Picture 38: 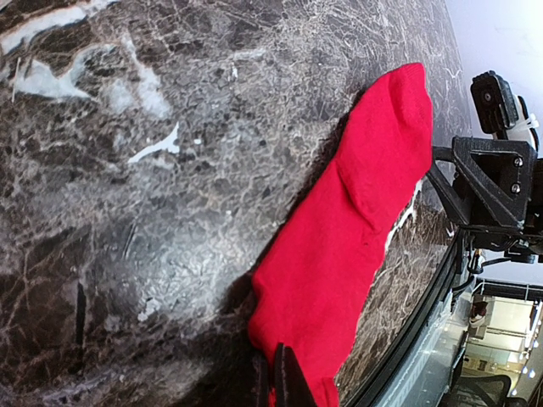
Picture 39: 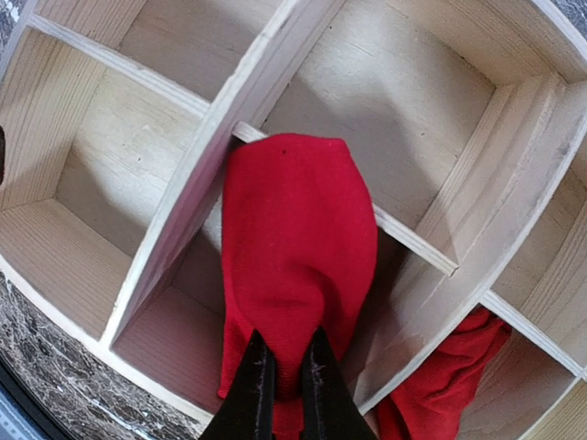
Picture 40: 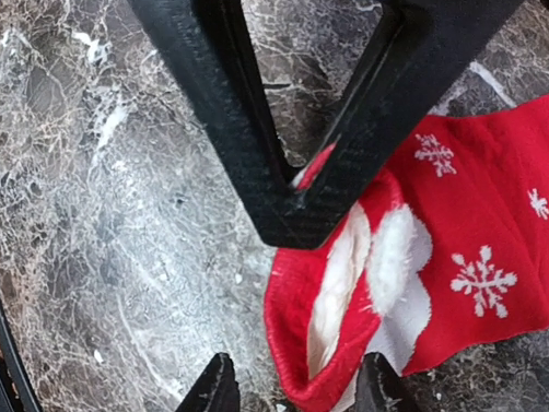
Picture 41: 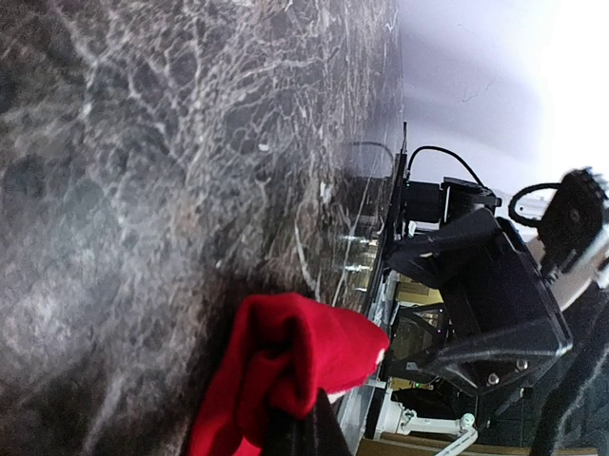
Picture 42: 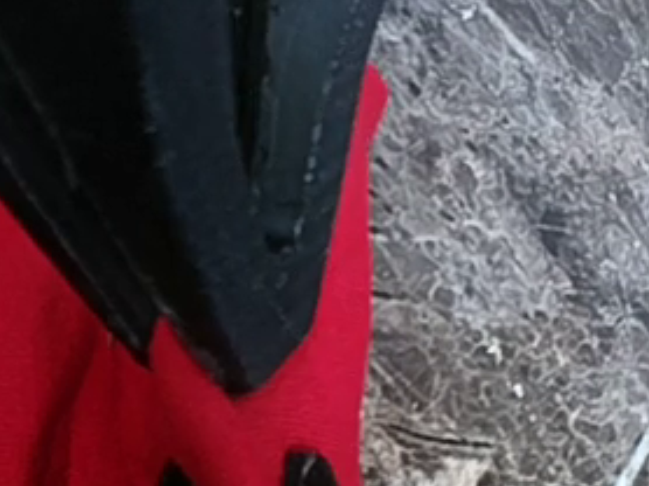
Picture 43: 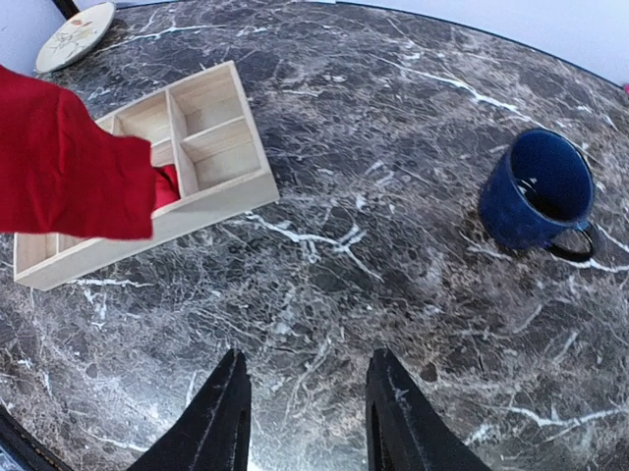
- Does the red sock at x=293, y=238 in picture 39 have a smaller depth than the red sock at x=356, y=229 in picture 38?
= Yep
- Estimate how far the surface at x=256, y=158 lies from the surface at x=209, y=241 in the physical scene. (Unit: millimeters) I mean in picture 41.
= 27
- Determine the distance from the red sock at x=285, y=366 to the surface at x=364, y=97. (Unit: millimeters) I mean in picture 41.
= 187
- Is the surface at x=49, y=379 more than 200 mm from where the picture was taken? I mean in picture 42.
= Nope
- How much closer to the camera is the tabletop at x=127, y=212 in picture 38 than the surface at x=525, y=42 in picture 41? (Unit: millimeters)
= 352
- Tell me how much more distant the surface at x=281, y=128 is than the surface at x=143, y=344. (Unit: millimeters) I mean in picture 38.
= 33
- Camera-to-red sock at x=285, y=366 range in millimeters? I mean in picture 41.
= 76
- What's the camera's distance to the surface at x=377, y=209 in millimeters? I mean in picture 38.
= 143
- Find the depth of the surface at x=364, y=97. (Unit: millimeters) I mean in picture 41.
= 208
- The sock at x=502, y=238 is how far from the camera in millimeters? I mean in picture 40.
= 106
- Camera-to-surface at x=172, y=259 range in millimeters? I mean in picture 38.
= 79
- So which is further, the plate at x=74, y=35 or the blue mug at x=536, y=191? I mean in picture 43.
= plate
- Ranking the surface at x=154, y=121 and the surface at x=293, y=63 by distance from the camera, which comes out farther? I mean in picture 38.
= surface at x=293, y=63
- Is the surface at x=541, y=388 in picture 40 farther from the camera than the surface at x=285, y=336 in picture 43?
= Nope
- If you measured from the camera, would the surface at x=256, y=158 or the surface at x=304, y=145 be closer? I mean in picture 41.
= surface at x=256, y=158
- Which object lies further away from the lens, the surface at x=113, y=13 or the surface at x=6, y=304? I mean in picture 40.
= surface at x=113, y=13
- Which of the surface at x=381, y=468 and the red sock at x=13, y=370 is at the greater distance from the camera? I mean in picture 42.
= surface at x=381, y=468
